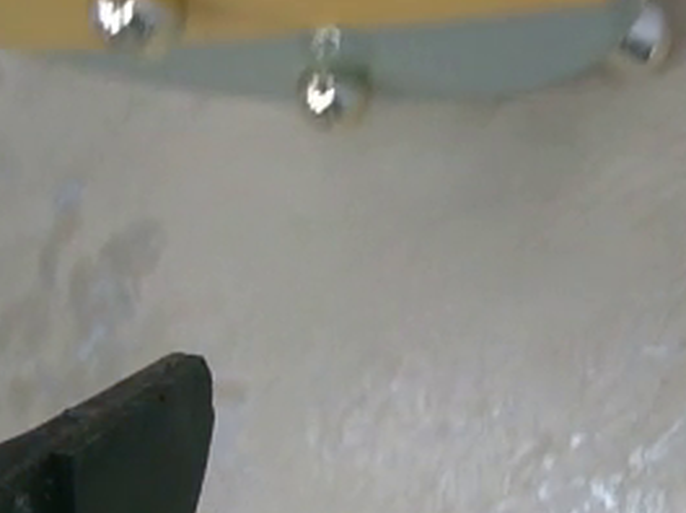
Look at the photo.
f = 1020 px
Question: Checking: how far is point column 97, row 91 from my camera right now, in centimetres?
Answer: approx. 47.6 cm

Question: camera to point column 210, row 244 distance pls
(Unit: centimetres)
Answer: approx. 42.1 cm

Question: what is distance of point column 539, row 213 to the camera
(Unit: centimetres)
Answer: approx. 33.5 cm

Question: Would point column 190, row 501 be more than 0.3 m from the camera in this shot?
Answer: no

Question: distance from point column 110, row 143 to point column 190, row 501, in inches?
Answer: approx. 13.4 in

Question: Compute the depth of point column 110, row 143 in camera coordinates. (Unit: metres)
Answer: approx. 0.466 m

